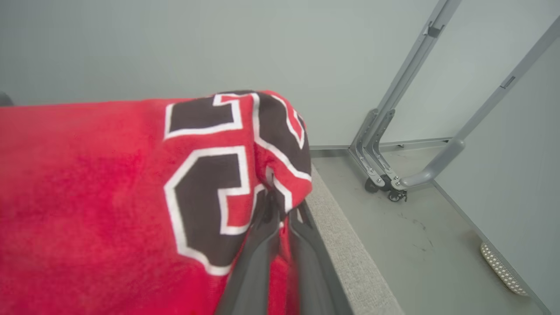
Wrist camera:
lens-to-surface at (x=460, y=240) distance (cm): 70.9
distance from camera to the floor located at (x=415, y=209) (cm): 76.4
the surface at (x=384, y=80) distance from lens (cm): 65.2
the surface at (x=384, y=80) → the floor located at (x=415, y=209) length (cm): 45.9
